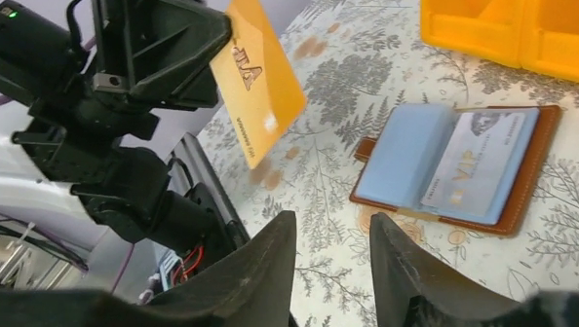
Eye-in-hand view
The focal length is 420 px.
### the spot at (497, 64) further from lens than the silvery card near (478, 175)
yes

